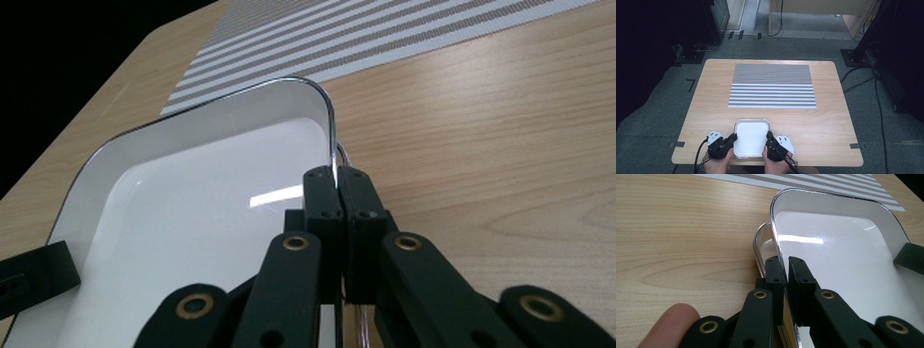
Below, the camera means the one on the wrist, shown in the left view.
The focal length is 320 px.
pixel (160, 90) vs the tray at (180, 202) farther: pixel (160, 90)
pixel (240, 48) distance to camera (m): 0.344
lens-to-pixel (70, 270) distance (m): 0.138
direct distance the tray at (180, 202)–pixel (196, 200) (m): 0.010
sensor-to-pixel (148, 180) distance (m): 0.183
